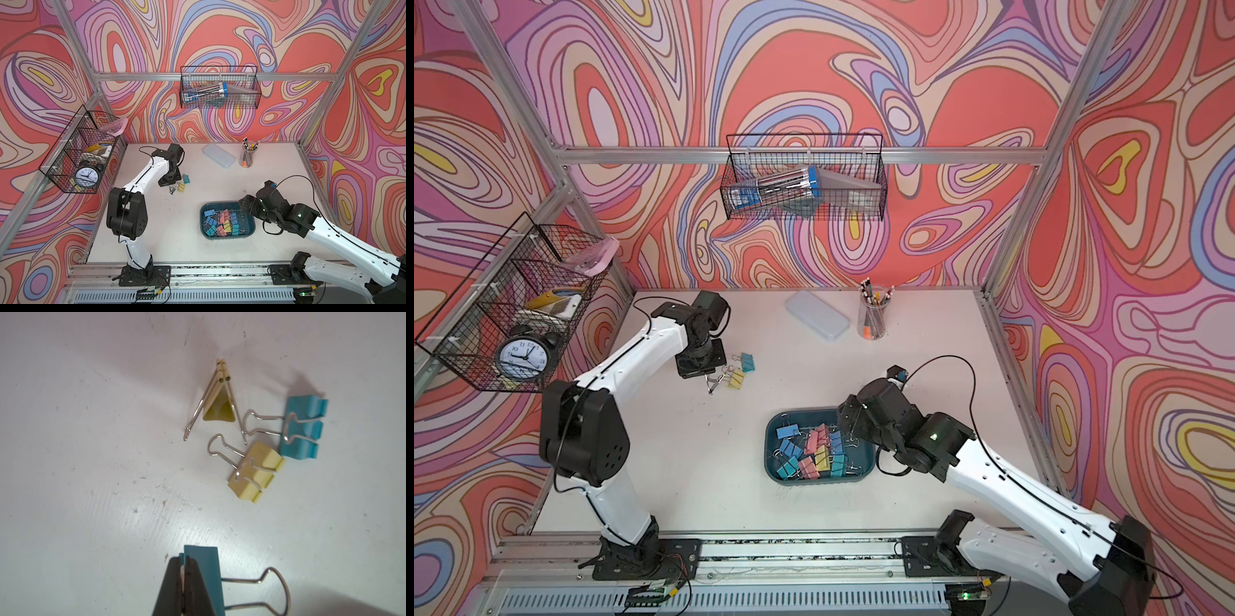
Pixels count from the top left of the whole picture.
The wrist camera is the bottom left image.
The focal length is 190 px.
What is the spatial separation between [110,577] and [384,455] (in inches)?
12.61

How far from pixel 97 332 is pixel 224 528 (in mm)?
230

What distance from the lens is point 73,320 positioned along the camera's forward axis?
0.172 meters

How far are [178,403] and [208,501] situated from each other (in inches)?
4.03

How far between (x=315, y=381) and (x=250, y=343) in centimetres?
6.8

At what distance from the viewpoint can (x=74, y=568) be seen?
0.224 meters

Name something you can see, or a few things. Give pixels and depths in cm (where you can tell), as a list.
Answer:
- teal clip (204,568)
- desk (28,443): 19.3 cm

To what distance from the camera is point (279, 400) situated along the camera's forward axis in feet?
0.621

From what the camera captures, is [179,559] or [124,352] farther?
[124,352]

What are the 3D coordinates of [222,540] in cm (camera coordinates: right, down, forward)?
(2.0, 8.0, 21.7)

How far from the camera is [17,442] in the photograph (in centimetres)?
19.3

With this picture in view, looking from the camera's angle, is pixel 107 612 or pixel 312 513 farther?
pixel 107 612

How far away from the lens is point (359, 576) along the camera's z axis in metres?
0.226

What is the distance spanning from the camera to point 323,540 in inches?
8.55

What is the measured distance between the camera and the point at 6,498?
0.674ft

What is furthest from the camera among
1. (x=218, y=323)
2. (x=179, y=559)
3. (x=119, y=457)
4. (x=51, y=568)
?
(x=51, y=568)

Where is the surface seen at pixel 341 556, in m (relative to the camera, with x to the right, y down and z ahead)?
(0.147, 0.093, 0.221)

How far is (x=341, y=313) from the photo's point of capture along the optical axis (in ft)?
0.581
